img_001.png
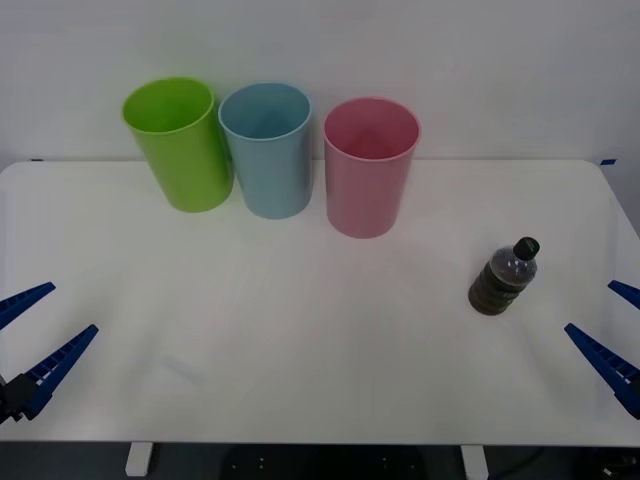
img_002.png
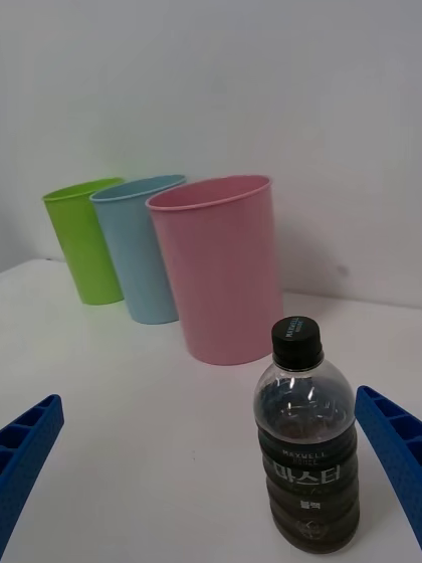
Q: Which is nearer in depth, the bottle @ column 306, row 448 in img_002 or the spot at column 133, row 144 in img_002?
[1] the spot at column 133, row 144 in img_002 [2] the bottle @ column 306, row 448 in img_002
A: 2
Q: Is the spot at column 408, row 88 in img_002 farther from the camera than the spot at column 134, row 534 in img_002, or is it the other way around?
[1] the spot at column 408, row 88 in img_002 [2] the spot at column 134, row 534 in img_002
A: 1
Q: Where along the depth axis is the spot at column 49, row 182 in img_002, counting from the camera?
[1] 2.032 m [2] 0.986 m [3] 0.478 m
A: 2
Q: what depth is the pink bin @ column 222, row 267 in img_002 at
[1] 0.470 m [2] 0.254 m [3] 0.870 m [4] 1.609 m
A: 1
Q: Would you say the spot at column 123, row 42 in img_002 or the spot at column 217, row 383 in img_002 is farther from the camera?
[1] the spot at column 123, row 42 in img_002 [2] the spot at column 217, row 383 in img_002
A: 1
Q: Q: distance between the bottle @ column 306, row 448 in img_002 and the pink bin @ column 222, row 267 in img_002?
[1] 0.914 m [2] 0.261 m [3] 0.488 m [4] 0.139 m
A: 2
